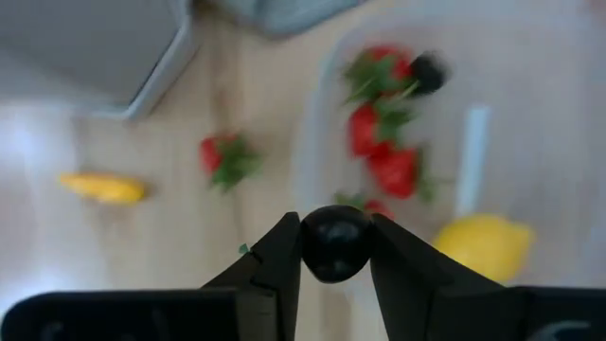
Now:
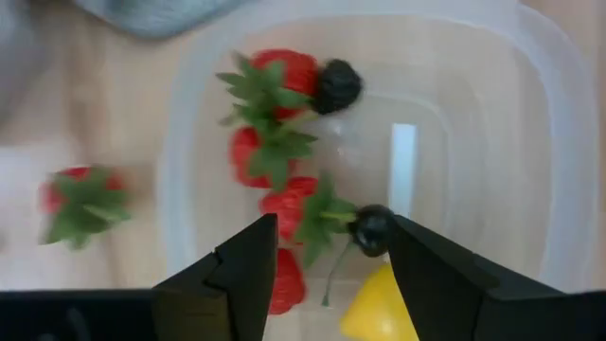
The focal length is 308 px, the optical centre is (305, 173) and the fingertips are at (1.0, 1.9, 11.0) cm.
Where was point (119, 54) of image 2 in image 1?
[253, 49]
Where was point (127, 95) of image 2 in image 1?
[258, 80]
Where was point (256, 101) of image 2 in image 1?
[370, 85]
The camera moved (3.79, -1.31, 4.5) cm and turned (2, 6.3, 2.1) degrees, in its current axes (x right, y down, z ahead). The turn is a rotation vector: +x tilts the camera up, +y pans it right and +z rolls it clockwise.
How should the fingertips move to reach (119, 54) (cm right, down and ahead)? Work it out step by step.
Match in image 1: (253, 49)
Lens distortion: small
Corrected for the turn = (253, 49) rotated by (-2, -6.3, -2.1) degrees = (214, 61)
Parallax in x = 214 - 119 = 95 px
Pixels from centre = 214 - 305 = -91 px
Depth = (focal length × move right - pixels from centre × move ahead) / parallax = (308 × 3.79 - (-91) × 4.5) / 95 = (1167.32 - (-409.5)) / 95 = 1576.82 / 95 = 16.6 cm
Right of the camera ≈ -10.2 cm
Down from the camera ≈ -6.5 cm
Offset = (right, down, depth) - fingertips = (-10.2, -6.5, 16.6) - (1.0, 1.9, 11.0) = (-11.2, -8.4, 5.6) cm
Would the fingertips close on that exact spot? no
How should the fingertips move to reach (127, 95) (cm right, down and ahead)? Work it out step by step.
Match in image 1: (258, 80)
Lens distortion: small
Corrected for the turn = (258, 80) rotated by (-2, -6.3, -2.1) degrees = (220, 92)
Parallax in x = 220 - 127 = 93 px
Pixels from centre = 220 - 305 = -85 px
Depth = (focal length × move right - pixels from centre × move ahead) / parallax = (308 × 3.79 - (-85) × 4.5) / 93 = (1167.32 - (-382.5)) / 93 = 1549.82 / 93 = 16.7 cm
Right of the camera ≈ -9.8 cm
Down from the camera ≈ -4.3 cm
Offset = (right, down, depth) - fingertips = (-9.8, -4.3, 16.7) - (1.0, 1.9, 11.0) = (-10.8, -6.2, 5.7) cm
Would the fingertips close on that exact spot? no
